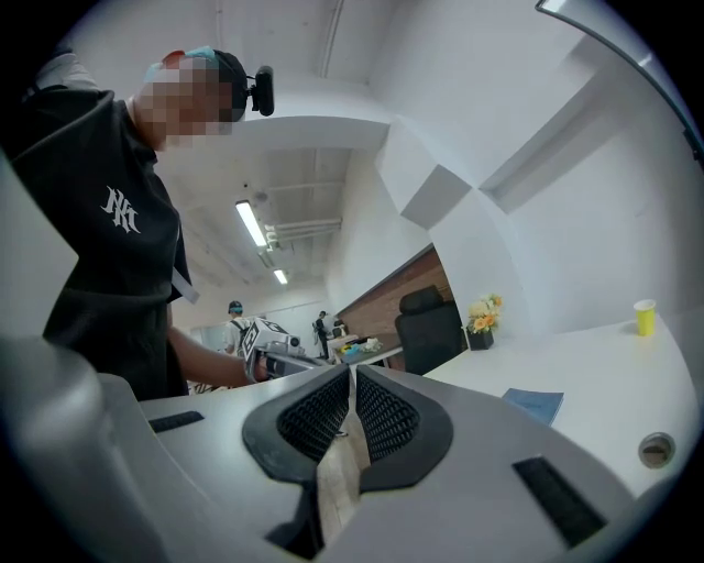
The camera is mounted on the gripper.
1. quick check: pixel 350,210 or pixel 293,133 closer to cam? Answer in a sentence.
Pixel 293,133 sits closer.
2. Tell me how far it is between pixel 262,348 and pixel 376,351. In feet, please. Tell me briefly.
approx 4.3 feet
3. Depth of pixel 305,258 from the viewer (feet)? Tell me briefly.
Close to 14.8 feet.
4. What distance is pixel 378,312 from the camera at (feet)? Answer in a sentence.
I'd say 8.0 feet.
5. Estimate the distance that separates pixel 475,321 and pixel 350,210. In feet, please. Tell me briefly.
Approximately 7.2 feet.
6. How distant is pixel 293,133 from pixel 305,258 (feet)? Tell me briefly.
Looks like 12.9 feet.
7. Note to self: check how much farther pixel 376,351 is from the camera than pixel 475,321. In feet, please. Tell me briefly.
Looks like 2.9 feet.
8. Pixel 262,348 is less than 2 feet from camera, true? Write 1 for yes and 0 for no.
1
